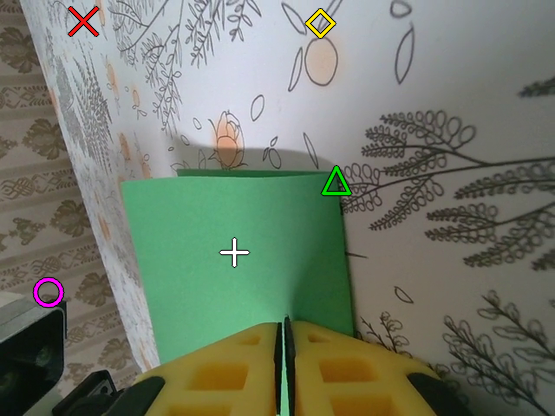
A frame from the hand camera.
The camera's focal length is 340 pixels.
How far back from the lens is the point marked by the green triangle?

approximately 7.2cm

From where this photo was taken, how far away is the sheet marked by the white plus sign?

approximately 10.0cm

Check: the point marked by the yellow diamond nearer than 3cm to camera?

no

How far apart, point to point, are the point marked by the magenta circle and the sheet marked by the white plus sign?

approximately 64.4cm

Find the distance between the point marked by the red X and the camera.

approximately 21.3cm

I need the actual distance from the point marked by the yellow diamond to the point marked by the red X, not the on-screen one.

approximately 21.6cm

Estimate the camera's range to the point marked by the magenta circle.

approximately 59.0cm

